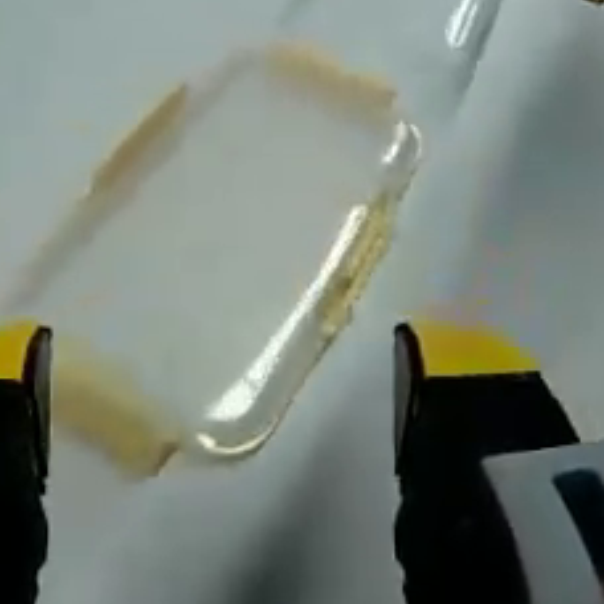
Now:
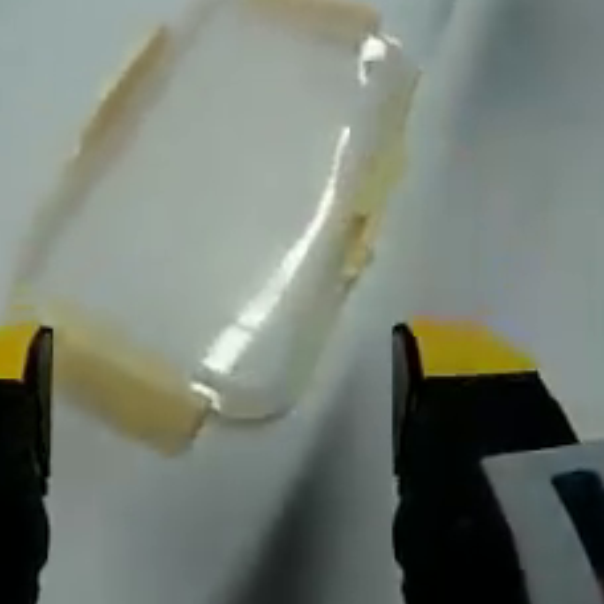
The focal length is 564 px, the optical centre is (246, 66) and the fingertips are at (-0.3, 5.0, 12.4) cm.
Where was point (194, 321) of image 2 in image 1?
[190, 366]
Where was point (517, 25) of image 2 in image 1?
[532, 108]
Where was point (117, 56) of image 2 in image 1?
[137, 108]
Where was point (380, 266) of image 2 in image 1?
[359, 326]
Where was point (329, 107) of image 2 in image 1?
[337, 174]
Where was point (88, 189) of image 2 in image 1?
[95, 228]
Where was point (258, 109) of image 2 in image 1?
[269, 171]
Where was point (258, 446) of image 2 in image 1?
[229, 480]
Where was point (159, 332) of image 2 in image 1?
[153, 372]
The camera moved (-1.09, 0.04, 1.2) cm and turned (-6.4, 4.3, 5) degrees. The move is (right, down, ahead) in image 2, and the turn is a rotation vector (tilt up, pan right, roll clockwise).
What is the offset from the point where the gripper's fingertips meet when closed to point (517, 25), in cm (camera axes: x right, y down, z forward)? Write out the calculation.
In image 1: (532, 108)
Lens distortion: too large to triangulate
Depth ≈ 28.2 cm
Right of the camera ≈ 14.9 cm
Down from the camera ≈ -2.2 cm
From the fingertips = (right, down, depth) − fingertips = (14.9, -2.2, 28.2) − (-0.3, 5.0, 12.4) = (15.2, -7.2, 15.8) cm
Between the fingers? no
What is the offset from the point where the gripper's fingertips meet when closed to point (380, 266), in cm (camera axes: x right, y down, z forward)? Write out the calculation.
In image 1: (359, 326)
Lens distortion: too large to triangulate
Depth ≈ 19.2 cm
Right of the camera ≈ 4.9 cm
Down from the camera ≈ 7.3 cm
From the fingertips = (right, down, depth) − fingertips = (4.9, 7.3, 19.2) − (-0.3, 5.0, 12.4) = (5.2, 2.3, 6.8) cm
Between the fingers? no
